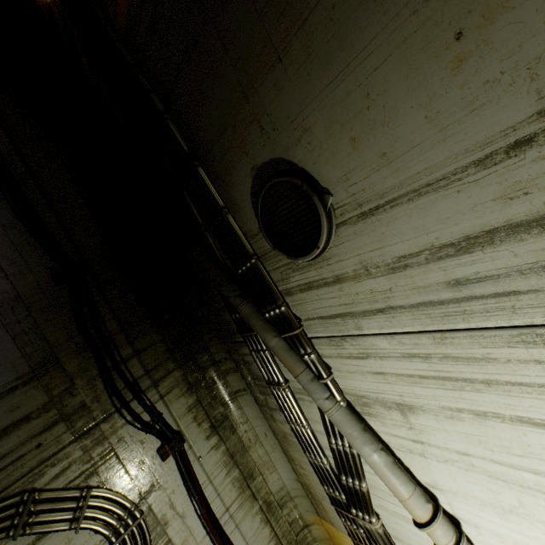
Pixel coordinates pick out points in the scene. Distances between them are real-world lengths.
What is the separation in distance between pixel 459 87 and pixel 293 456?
5317mm

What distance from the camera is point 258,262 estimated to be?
292cm

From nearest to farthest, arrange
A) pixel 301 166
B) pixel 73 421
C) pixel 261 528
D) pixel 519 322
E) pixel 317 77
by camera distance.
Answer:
pixel 519 322 < pixel 317 77 < pixel 301 166 < pixel 73 421 < pixel 261 528

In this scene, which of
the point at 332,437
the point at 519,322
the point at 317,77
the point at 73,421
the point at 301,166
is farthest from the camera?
the point at 73,421

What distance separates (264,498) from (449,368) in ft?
15.4

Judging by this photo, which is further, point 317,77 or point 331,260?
point 331,260

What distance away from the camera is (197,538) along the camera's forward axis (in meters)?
4.18

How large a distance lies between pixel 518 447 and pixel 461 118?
224cm

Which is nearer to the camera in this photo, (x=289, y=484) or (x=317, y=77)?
(x=317, y=77)

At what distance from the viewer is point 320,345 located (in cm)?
295

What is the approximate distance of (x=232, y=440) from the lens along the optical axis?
483cm

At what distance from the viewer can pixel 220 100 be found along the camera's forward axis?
2.46 m

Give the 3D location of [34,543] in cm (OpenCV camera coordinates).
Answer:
(-280, 319, 320)

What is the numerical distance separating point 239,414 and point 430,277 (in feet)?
14.3

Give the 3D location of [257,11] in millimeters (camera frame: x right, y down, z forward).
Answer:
(-104, -1819, 1899)

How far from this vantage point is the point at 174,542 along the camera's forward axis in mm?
3998

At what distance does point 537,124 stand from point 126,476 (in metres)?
5.48

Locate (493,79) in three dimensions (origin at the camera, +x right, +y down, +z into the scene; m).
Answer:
(1.04, -0.90, 1.28)

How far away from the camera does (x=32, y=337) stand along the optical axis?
3590 millimetres

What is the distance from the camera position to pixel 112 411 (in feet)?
12.8

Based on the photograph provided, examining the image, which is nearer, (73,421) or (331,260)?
(331,260)

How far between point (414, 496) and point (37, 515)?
4244 millimetres

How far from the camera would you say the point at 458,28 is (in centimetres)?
129
